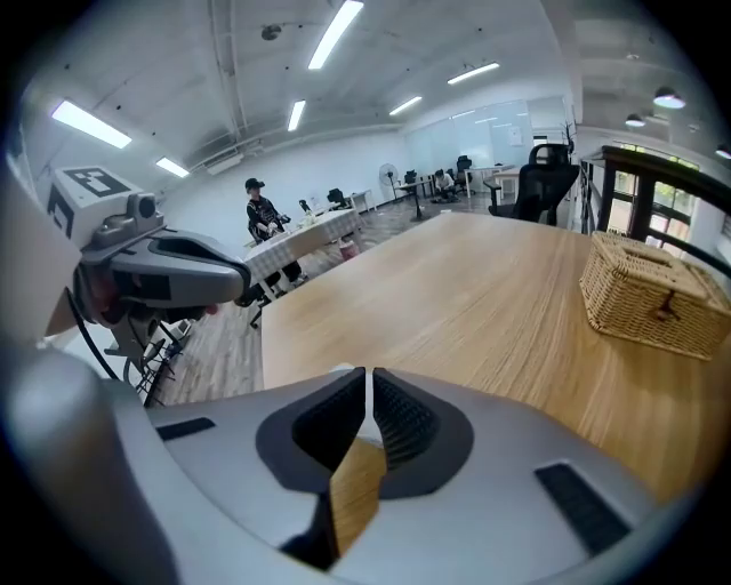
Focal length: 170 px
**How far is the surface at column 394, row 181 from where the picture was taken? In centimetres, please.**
It's 613.9 centimetres away.

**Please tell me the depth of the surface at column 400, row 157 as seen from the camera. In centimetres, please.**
Approximately 595.1 centimetres.

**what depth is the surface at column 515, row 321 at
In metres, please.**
Roughly 0.209 metres from the viewpoint.

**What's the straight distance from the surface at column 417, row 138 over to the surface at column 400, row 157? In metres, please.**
The distance is about 1.062 metres.

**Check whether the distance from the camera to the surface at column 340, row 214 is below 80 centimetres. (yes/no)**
no

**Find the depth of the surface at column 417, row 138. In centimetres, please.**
Close to 503.3 centimetres.

